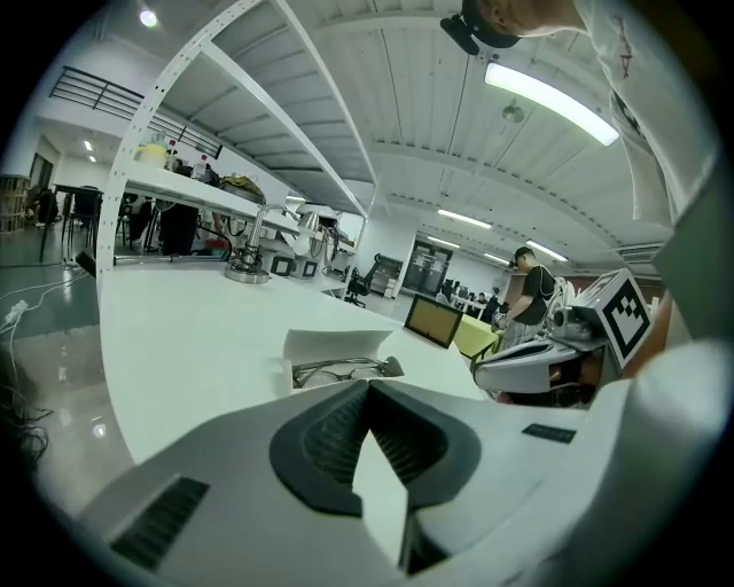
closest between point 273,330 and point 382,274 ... point 273,330
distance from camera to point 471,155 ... 186.6cm
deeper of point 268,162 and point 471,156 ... point 471,156
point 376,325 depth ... 48.0cm
